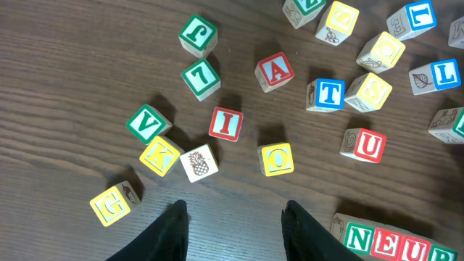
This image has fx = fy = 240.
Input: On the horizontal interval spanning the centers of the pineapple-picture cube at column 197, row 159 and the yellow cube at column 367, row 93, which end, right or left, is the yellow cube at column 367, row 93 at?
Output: right
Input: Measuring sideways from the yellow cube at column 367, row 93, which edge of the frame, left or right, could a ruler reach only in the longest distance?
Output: left
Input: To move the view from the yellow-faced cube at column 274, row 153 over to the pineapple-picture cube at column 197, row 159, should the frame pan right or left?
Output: left
